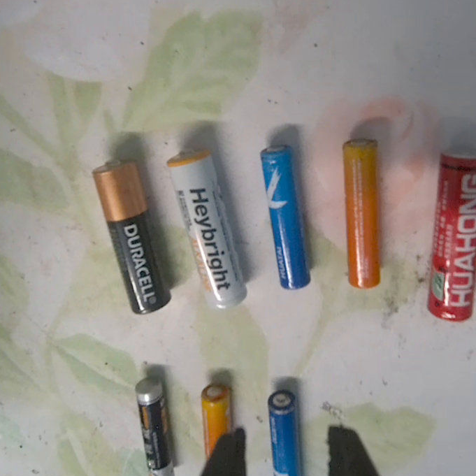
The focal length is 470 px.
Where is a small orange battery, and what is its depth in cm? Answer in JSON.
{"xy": [360, 150], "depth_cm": 13.8}
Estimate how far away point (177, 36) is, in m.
0.146
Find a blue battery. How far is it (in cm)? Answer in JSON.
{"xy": [276, 159], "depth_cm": 14.2}
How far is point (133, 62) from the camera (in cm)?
15.0
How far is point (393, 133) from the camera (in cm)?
14.4
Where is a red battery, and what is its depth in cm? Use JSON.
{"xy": [462, 182], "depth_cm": 13.2}
